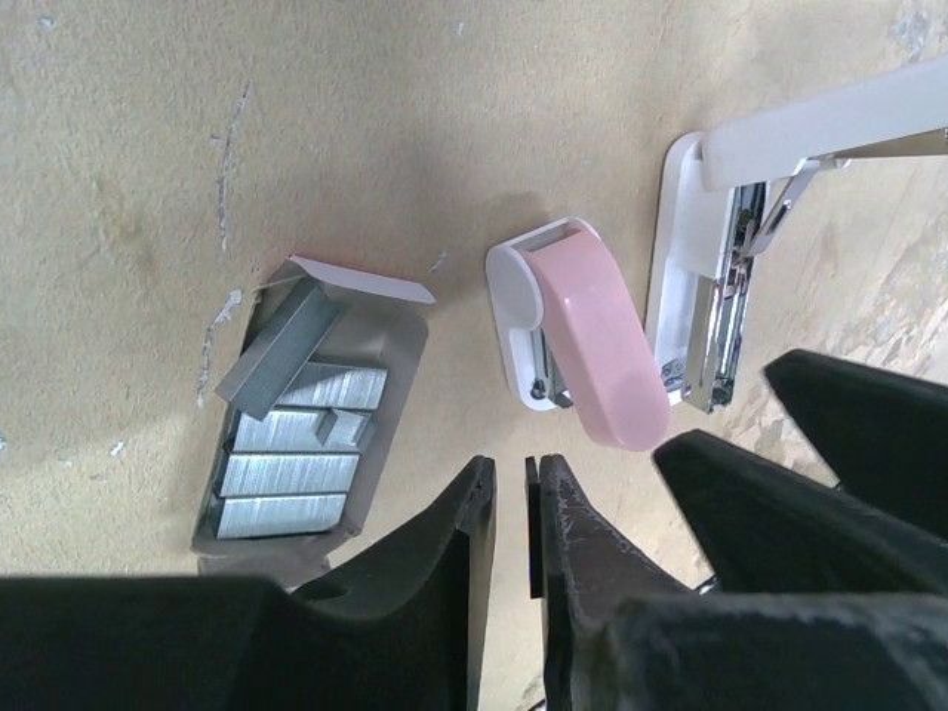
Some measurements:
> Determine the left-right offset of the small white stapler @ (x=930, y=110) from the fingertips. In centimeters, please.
Probably 9.5cm to the right.
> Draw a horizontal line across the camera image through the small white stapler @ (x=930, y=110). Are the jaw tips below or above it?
The jaw tips appear below the small white stapler @ (x=930, y=110) in the camera image.
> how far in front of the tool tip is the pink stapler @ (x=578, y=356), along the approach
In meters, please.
About 0.035m along the axis.
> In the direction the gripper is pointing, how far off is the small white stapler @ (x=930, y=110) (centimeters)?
Close to 5.9cm.
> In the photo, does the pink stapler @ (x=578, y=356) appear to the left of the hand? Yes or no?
No.
